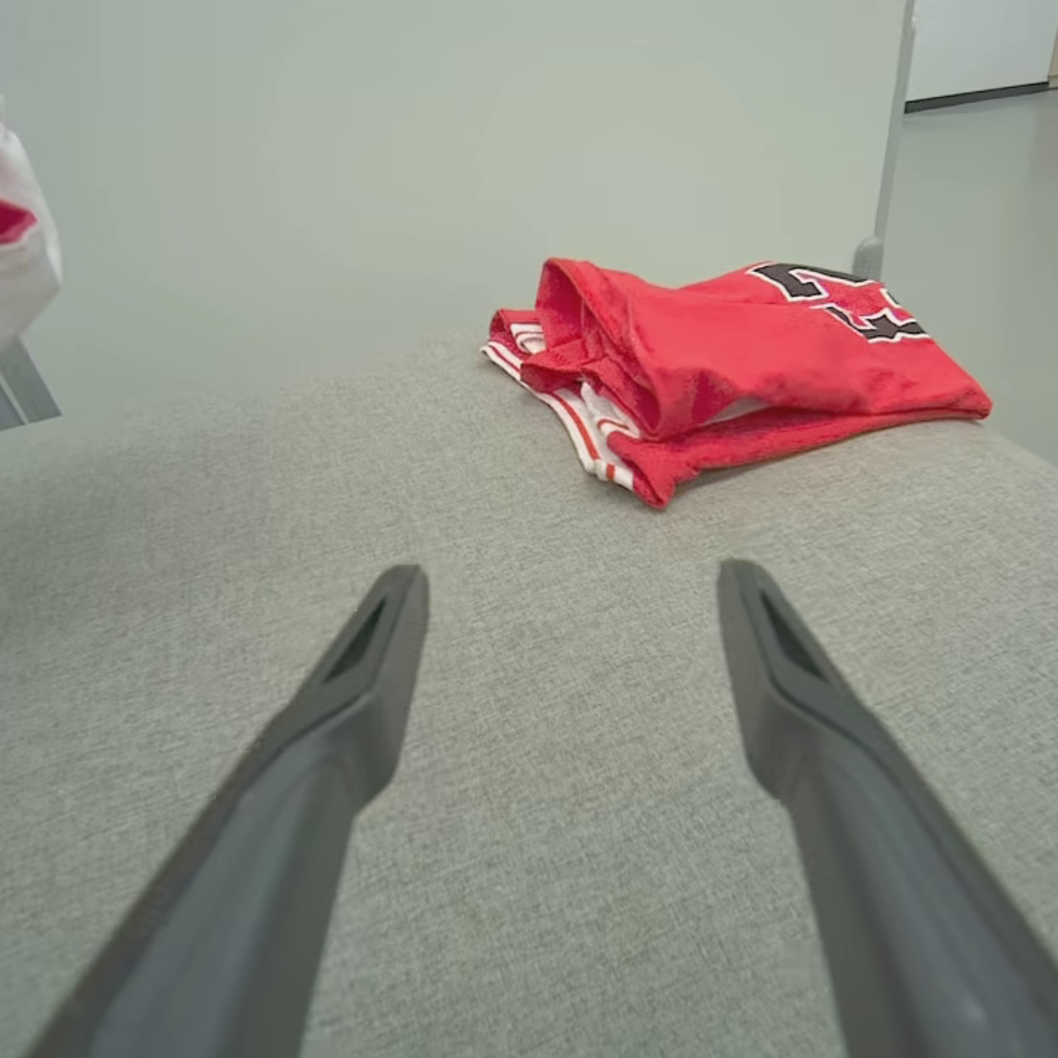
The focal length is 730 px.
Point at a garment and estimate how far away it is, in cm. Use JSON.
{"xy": [725, 372], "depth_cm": 28.5}
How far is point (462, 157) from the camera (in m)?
0.709
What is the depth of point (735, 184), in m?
0.820
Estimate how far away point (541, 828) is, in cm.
19.2
